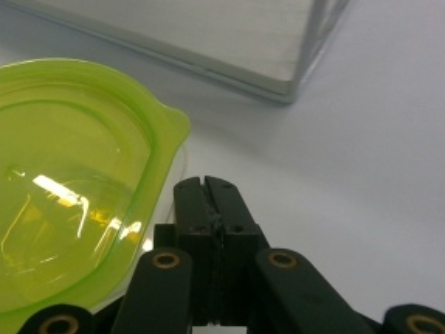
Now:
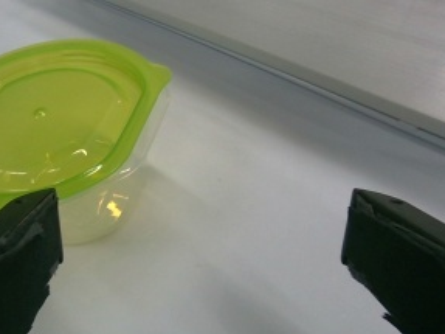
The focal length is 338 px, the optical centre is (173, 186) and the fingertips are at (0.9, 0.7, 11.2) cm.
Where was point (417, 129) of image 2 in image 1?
[207, 70]
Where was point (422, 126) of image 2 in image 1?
[211, 68]
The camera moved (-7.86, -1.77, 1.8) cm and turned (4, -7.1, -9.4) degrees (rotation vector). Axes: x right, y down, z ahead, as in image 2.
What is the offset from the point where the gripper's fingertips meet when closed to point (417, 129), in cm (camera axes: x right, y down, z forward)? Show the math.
Same point in image 1: (207, 70)
Lens distortion: small
Without the rotation = (207, 70) rotated by (-4, 7.1, 9.4) degrees = (266, 104)
Parallax in x = 266 - 417 = -151 px
Pixels from centre = 266 - 173 = 93 px
Depth = (focal length * move right - pixels from centre * move ahead) / parallax = (338 * (-7.86) - 93 * 1.8) / (-151) = (-2656.68 - 167.4) / (-151) = -2824.08 / (-151) = 18.7 cm
Right of the camera ≈ 13.7 cm
Down from the camera ≈ -3.1 cm
From the fingertips = (right, down, depth) - fingertips = (13.7, -3.1, 18.7) - (0.9, 0.7, 11.2) = (12.8, -3.8, 7.5) cm
Between the fingers? no
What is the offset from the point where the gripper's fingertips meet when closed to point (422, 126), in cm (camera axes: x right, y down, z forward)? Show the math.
Same point in image 1: (211, 68)
Lens distortion: small
Without the rotation = (211, 68) rotated by (-4, 7.1, 9.4) degrees = (270, 102)
Parallax in x = 270 - 422 = -152 px
Pixels from centre = 270 - 173 = 97 px
Depth = (focal length * move right - pixels from centre * move ahead) / parallax = (338 * (-7.86) - 97 * 1.8) / (-152) = (-2656.68 - 174.6) / (-152) = -2831.28 / (-152) = 18.6 cm
Right of the camera = (x - centre x) * depth / focal length = (422 - 173) * 18.6 / 338 = 13.7 cm
Down from the camera = (y - centre y) * depth / focal length = (126 - 186) * 18.6 / 338 = -3.3 cm
From the fingertips = (right, down, depth) - fingertips = (13.7, -3.3, 18.6) - (0.9, 0.7, 11.2) = (12.8, -4.0, 7.4) cm
Between the fingers? no
